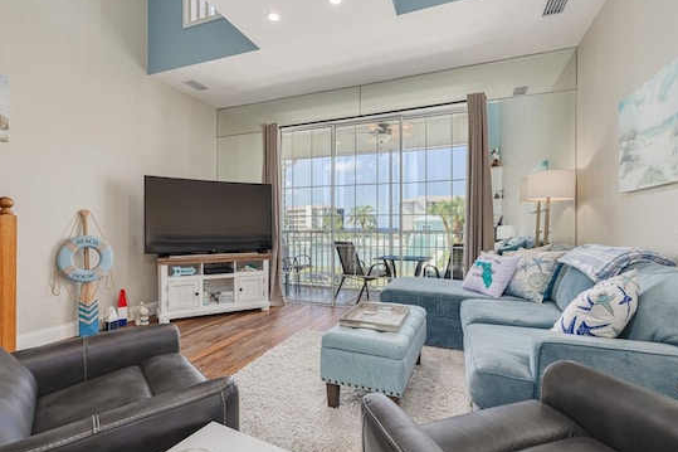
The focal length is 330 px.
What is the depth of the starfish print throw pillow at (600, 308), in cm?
145.1
